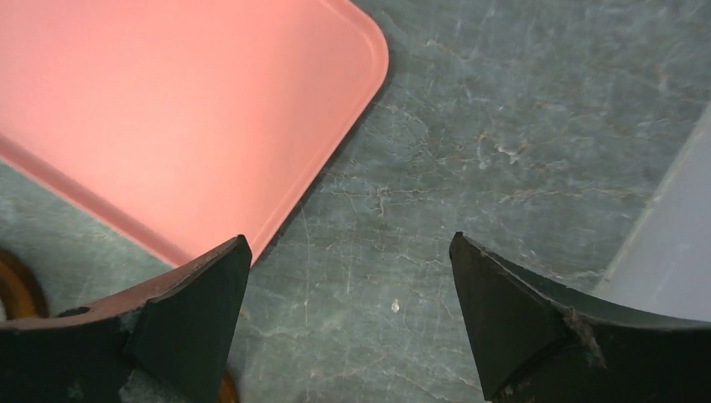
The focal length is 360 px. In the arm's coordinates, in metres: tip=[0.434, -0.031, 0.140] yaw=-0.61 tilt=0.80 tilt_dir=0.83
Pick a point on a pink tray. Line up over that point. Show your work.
Pink tray: pixel (184, 104)
Spot straight below the gripper: (329, 209)
Offset right in the image ≈ -0.102 m
Offset up in the image ≈ 0.075 m
Image right, in the arm's axes = (cos(yaw), sin(yaw)) = (cos(-0.61), sin(-0.61)) = (0.820, -0.573)
Image up, in the arm's axes = (-sin(yaw), cos(yaw)) = (0.573, 0.820)
Move = offset right × image right + offset up × image up = -0.102 × (0.820, -0.573) + 0.075 × (0.573, 0.820) = (-0.041, 0.120) m
Goal = tip + move = (0.434, -0.031) + (-0.041, 0.120) = (0.393, 0.089) m
Length of the move = √((-0.041)² + 0.120²) = 0.127 m
Lined up to begin with (within 0.02 m)? 0.127 ≥ 0.02, so no
